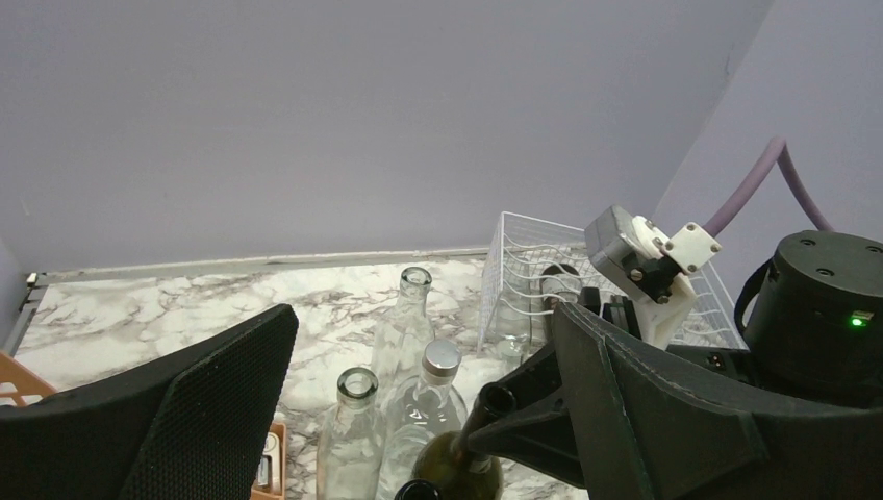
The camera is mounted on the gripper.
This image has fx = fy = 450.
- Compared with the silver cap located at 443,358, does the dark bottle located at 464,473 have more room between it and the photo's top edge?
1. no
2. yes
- 2.
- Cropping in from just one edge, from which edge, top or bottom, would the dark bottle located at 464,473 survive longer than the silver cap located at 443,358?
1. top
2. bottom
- 1.
